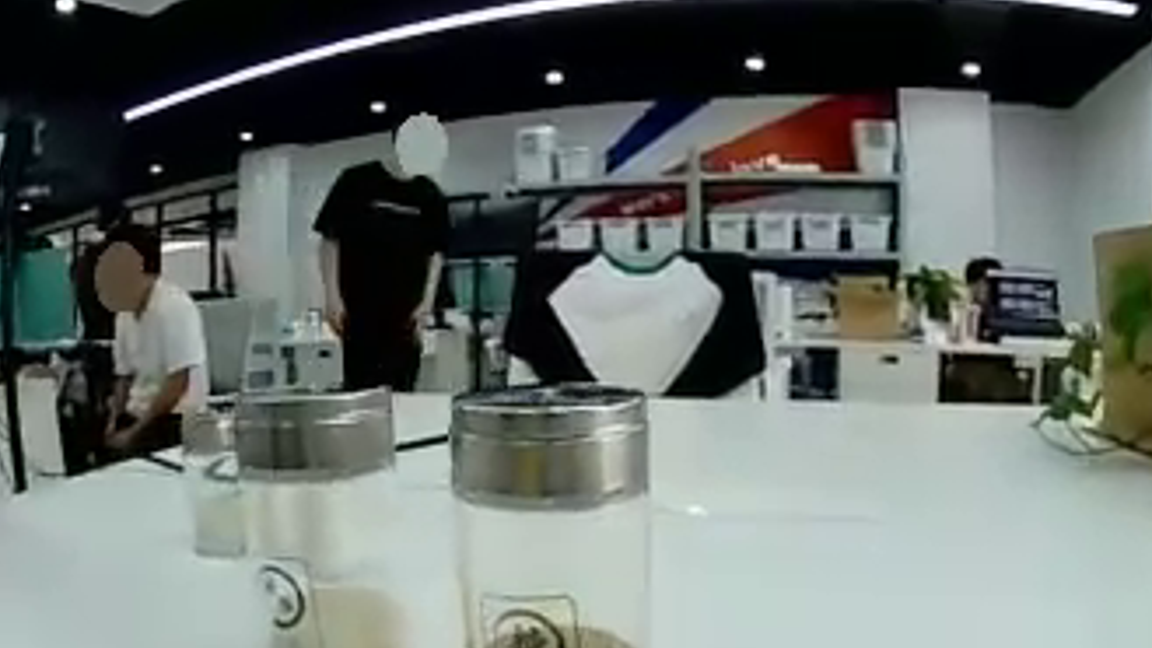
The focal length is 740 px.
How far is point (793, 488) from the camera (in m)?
0.584
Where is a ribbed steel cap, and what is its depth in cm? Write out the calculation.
Location: (561, 443)
Opposite edges: (453, 446), (646, 446)
Span in the image = 646 - 453 = 193 px
Physical span ≈ 4.9 cm
Distance = focal length * physical span / span in the image = 740 * 4.9 / 193 = 18.8 cm
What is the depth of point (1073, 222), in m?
4.568
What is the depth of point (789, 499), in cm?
54.7
